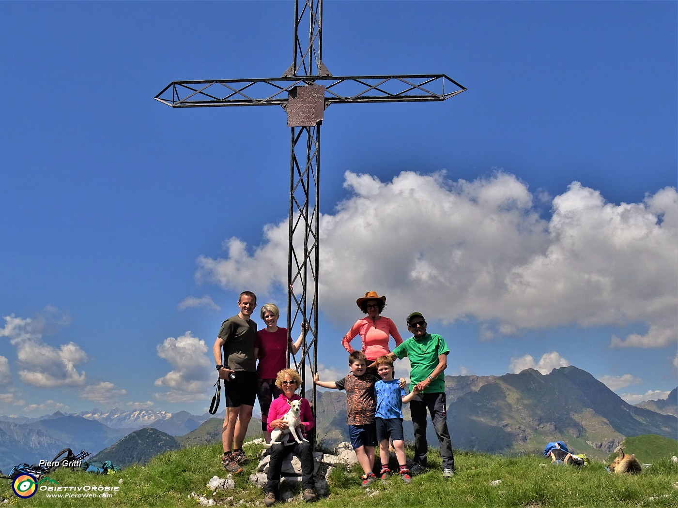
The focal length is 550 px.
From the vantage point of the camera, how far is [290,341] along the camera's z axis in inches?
409

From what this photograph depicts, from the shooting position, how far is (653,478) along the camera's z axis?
873 centimetres

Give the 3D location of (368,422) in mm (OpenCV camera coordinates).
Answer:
(490, 2823, 9117)

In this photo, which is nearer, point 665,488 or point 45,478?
point 665,488

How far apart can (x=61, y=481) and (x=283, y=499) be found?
14.5ft

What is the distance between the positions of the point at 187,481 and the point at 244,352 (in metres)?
2.43

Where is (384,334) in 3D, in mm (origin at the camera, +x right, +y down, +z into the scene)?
(816, 1445, 9828)

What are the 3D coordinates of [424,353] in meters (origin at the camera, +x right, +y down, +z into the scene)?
(1.49, 1.73, 9.48)

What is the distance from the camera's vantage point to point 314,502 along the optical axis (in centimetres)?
859

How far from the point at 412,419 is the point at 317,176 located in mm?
5150

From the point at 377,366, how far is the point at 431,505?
8.14 ft

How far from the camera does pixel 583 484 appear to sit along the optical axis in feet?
26.8

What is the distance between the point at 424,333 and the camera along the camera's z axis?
962cm

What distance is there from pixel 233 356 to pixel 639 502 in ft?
21.6

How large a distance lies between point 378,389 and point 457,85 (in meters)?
6.50

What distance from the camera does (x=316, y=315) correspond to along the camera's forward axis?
35.7 ft

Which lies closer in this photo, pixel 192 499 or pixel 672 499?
pixel 672 499

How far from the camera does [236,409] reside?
962 cm

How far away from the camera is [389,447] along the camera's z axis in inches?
387

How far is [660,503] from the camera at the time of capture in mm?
7570

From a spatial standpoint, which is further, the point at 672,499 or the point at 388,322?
the point at 388,322
